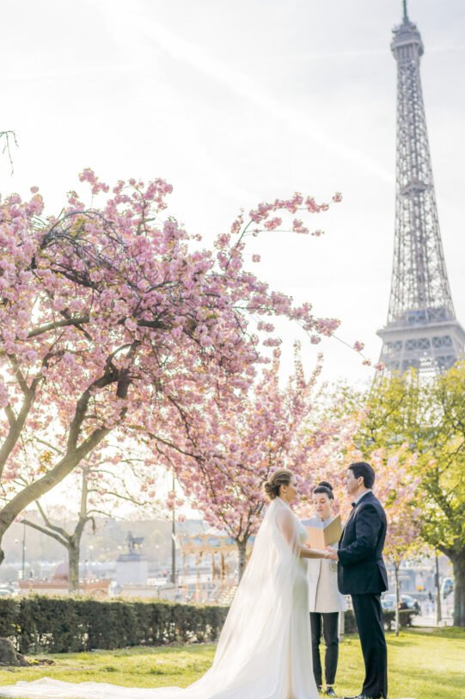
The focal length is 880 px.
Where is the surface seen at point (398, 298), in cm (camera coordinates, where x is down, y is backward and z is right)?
(-454, -7752, 1470)

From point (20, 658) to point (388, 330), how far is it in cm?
6309

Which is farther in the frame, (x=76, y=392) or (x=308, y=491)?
(x=308, y=491)

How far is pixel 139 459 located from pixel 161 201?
9.96 meters

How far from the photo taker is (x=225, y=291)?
13.0 metres

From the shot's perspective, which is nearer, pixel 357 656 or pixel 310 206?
pixel 310 206

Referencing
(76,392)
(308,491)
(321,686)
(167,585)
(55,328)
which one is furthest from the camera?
(167,585)

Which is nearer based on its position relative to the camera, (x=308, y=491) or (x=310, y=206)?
(x=310, y=206)

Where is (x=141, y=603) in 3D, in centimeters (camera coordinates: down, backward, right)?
(540, -1892, -195)

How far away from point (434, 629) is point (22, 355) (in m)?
33.1

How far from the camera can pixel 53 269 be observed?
41.2 feet

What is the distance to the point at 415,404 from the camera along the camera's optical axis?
4126cm

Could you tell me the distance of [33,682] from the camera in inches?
359

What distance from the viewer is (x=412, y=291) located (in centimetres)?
7750

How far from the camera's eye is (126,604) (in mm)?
18022

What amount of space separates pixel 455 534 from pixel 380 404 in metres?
6.89

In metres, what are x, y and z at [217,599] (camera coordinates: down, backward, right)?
(9.34, -33.16, -0.55)

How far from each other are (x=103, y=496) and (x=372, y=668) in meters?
23.3

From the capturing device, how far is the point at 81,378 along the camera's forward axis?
610 inches

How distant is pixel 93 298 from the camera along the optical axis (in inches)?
496

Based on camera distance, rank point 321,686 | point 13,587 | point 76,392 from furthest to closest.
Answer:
point 13,587 → point 76,392 → point 321,686

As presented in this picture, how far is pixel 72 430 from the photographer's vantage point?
45.9 feet

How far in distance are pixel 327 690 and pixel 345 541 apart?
2082mm
